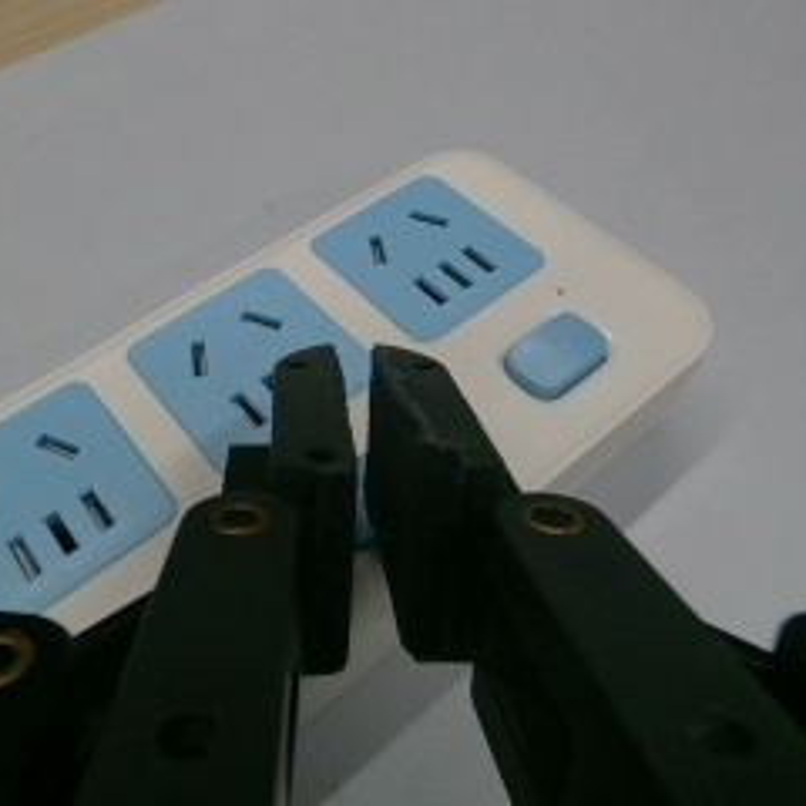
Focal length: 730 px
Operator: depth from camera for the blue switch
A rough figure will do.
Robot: 13 centimetres.
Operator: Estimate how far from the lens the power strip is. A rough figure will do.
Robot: 13 centimetres.
